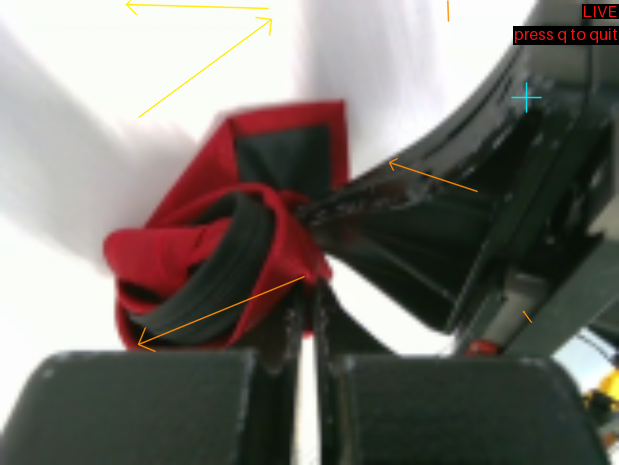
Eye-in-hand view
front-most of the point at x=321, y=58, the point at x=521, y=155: The point at x=521, y=155
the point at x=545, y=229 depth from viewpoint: 9.5 centimetres
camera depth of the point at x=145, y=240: 12.9 centimetres
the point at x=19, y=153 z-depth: 11.8 centimetres
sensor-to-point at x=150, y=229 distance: 13.5 centimetres
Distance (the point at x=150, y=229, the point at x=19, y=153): 4.4 centimetres
